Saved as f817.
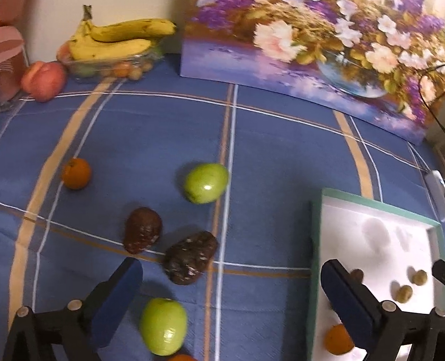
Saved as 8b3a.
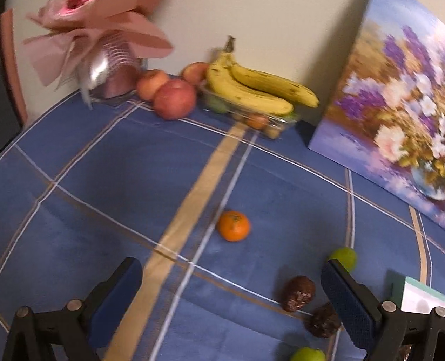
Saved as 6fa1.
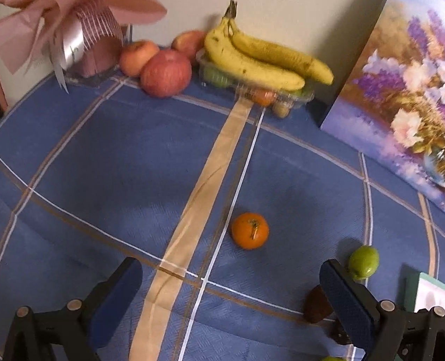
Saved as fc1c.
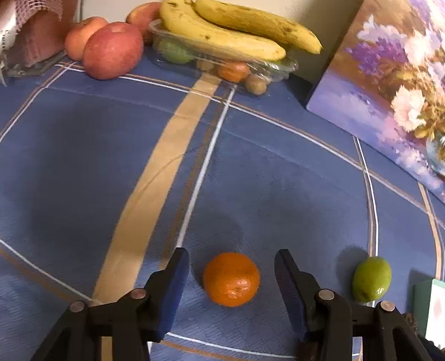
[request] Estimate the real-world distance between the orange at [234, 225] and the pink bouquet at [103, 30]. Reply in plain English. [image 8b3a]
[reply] Straight-line distance, the orange at [234, 225] to the pink bouquet at [103, 30]: 30.7 cm.
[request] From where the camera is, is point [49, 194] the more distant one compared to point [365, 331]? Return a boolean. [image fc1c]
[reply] true
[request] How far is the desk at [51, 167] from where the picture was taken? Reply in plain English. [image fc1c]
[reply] The depth of the desk at [51, 167] is 14.2 cm.
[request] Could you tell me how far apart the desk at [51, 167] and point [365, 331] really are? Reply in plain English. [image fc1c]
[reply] Measured point to point, the desk at [51, 167] and point [365, 331] are 23.4 cm apart.
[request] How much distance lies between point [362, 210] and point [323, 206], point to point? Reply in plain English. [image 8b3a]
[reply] Going straight from point [362, 210] to point [323, 206] covers 8.7 cm.
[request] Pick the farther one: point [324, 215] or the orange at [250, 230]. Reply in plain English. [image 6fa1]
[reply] Comparing point [324, 215] with the orange at [250, 230], the object at greater depth is point [324, 215].
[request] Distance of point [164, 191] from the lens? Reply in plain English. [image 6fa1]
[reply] Point [164, 191] appears at a camera distance of 22.1 cm.
